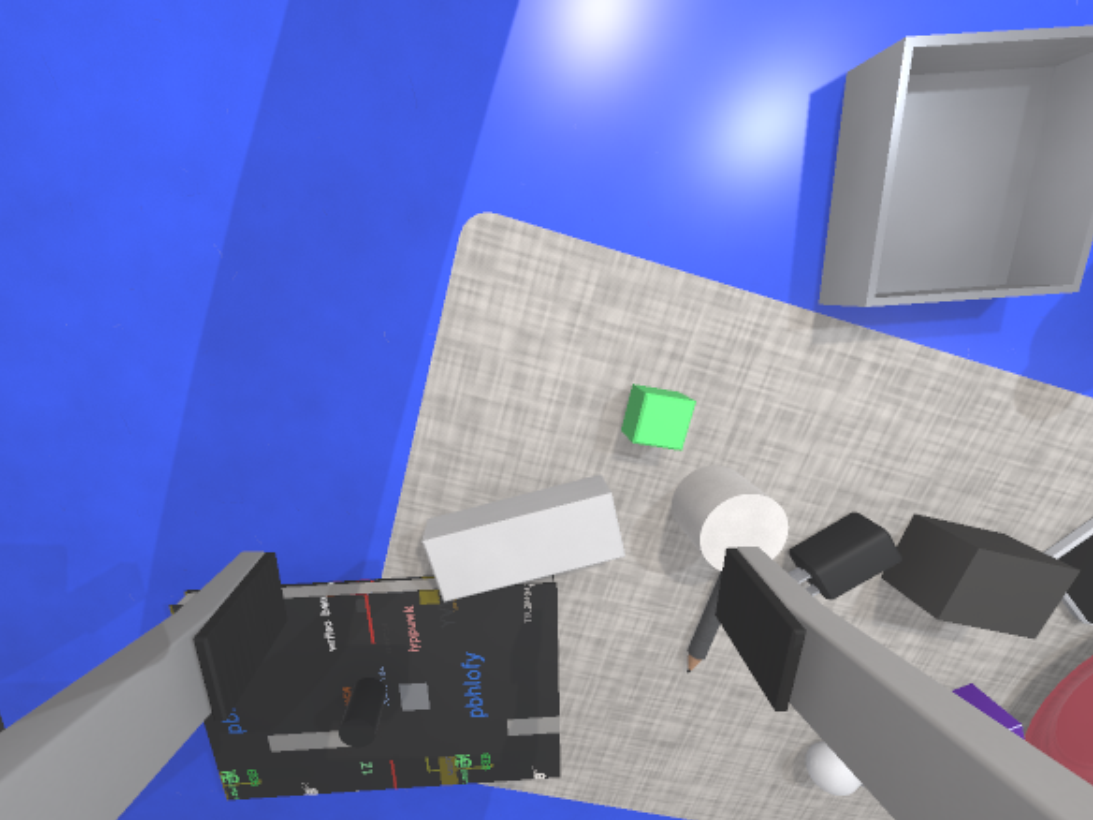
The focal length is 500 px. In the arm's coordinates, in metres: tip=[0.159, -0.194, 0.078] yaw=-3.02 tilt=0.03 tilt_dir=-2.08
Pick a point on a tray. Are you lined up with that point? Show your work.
Tray: pixel (970, 167)
Spot straight below the gripper: (495, 412)
Offset right in the picture ~ 0.230 m
Offset up in the picture ~ 0.121 m
Picture right, in the arm's axes = (cos(yaw), sin(yaw)) = (cos(-3.02), sin(-3.02)) = (-0.993, -0.121)
Picture up, in the arm's axes = (-sin(yaw), cos(yaw)) = (0.121, -0.993)
Move = offset right * picture right + offset up * picture up = 0.230 * (-0.993, -0.121) + 0.121 * (0.121, -0.993) = (-0.214, -0.148) m
Target = tip + move = (0.159, -0.194) + (-0.214, -0.148) = (-0.055, -0.342) m
Distance to move = sqrt((-0.214)**2 + (-0.148)**2) = 0.260 m
Lined up (within 0.02 m)? 0.260 >= 0.02, so no
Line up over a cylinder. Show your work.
Cylinder: pixel (727, 513)
Spot straight below the gripper: (495, 412)
Offset right in the picture ~ 0.115 m
Offset up in the picture ~ -0.042 m
Picture right, in the arm's axes = (cos(yaw), sin(yaw)) = (cos(-3.02), sin(-3.02)) = (-0.993, -0.121)
Picture up, in the arm's axes = (-sin(yaw), cos(yaw)) = (0.121, -0.993)
Move = offset right * picture right + offset up * picture up = 0.115 * (-0.993, -0.121) + (-0.042) * (0.121, -0.993) = (-0.119, 0.028) m
Target = tip + move = (0.159, -0.194) + (-0.119, 0.028) = (0.040, -0.166) m
Distance to move = sqrt((-0.119)**2 + 0.028**2) = 0.122 m
Lined up before moving (within 0.02 m)? 0.122 >= 0.02, so no
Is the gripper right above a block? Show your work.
Block: pixel (523, 538)
Spot straight below the gripper: (495, 412)
Offset right in the picture ~ 0.013 m
Offset up in the picture ~ -0.060 m
Picture right, in the arm's axes = (cos(yaw), sin(yaw)) = (cos(-3.02), sin(-3.02)) = (-0.993, -0.121)
Picture up, in the arm's axes = (-sin(yaw), cos(yaw)) = (0.121, -0.993)
Move = offset right * picture right + offset up * picture up = 0.013 * (-0.993, -0.121) + (-0.060) * (0.121, -0.993) = (-0.020, 0.058) m
Target = tip + move = (0.159, -0.194) + (-0.020, 0.058) = (0.139, -0.136) m
Distance to move = sqrt((-0.020)**2 + 0.058**2) = 0.061 m
Lined up (within 0.02 m)? 0.061 >= 0.02, so no
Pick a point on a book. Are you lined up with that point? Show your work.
Book: pixel (431, 673)
Spot straight below the gripper: (495, 412)
Offset right in the picture ~ -0.041 m
Offset up in the picture ~ -0.158 m
Picture right, in the arm's axes = (cos(yaw), sin(yaw)) = (cos(-3.02), sin(-3.02)) = (-0.993, -0.121)
Picture up, in the arm's axes = (-sin(yaw), cos(yaw)) = (0.121, -0.993)
Move = offset right * picture right + offset up * picture up = -0.041 * (-0.993, -0.121) + (-0.158) * (0.121, -0.993) = (0.022, 0.162) m
Target = tip + move = (0.159, -0.194) + (0.022, 0.162) = (0.181, -0.032) m
Distance to move = sqrt(0.022**2 + 0.162**2) = 0.163 m
Lined up (within 0.02 m)? 0.163 >= 0.02, so no
